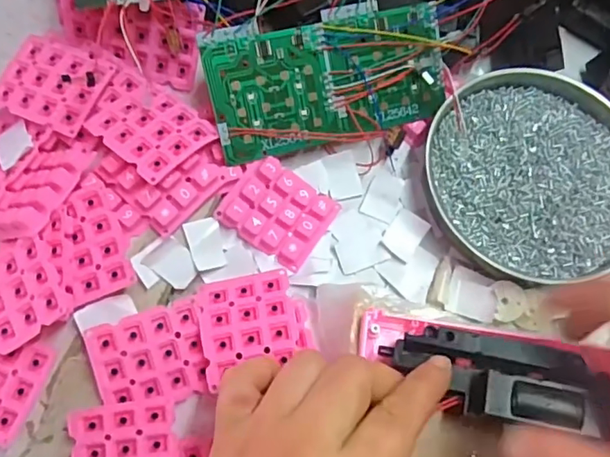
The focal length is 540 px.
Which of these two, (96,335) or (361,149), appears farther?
(361,149)

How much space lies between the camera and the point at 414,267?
12.42 inches

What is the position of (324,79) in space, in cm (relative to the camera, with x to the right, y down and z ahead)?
(1.1, -8.7, 31.6)

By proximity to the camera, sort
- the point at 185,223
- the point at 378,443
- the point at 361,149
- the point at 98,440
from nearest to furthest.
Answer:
the point at 378,443
the point at 98,440
the point at 185,223
the point at 361,149

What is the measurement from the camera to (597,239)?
0.314 metres

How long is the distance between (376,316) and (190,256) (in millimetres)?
109

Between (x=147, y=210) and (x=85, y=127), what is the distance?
5.9 cm

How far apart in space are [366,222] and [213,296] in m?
0.101

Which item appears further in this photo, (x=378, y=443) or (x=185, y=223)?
(x=185, y=223)

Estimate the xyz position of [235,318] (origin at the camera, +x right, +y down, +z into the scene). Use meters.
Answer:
(-0.037, 0.048, 0.286)

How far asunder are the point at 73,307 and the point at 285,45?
18.2 centimetres

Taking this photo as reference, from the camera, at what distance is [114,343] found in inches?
10.91

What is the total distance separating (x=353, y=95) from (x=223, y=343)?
162 mm

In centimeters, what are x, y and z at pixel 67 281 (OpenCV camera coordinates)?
(-12.2, 2.7, 27.7)

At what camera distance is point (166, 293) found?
0.974 feet

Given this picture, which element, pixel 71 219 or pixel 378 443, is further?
pixel 71 219

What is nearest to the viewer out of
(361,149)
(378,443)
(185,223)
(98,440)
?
(378,443)

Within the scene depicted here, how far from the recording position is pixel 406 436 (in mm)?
209

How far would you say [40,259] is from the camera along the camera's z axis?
0.270 meters

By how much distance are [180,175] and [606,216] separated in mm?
250

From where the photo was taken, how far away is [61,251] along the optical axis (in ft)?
0.913

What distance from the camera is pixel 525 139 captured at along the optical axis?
0.339m

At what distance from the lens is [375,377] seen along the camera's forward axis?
0.740ft
